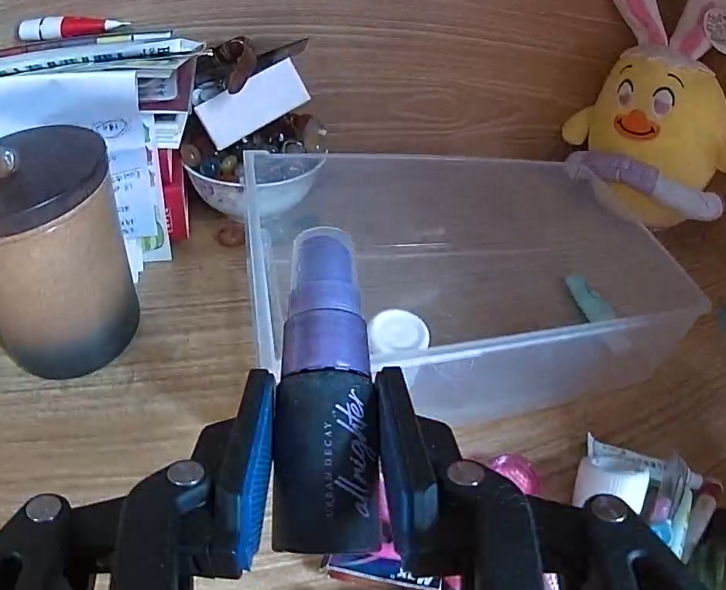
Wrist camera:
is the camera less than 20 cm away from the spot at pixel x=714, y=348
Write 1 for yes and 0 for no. 0
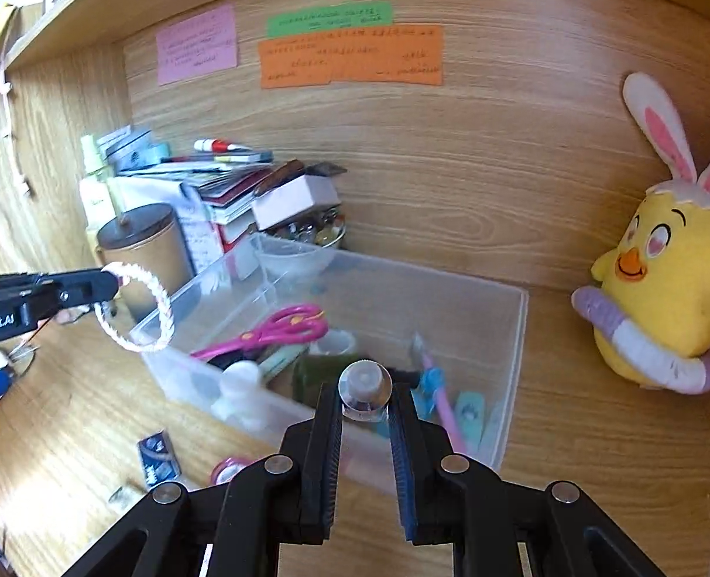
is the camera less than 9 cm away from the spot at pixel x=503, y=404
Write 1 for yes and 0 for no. 0
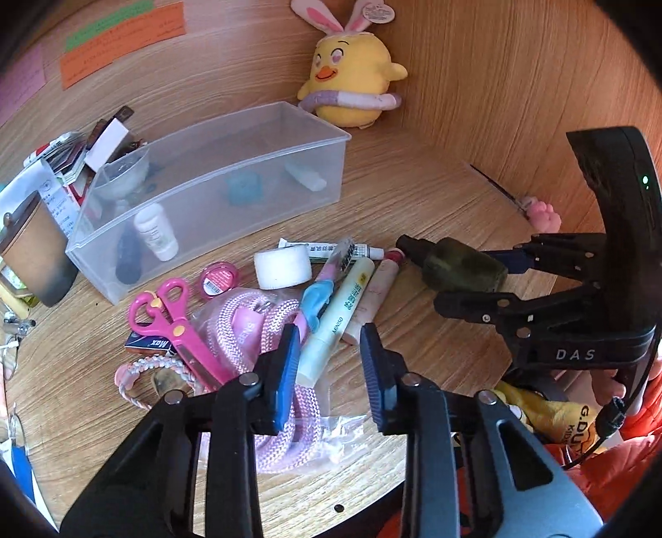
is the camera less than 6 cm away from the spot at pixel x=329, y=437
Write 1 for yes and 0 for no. 0
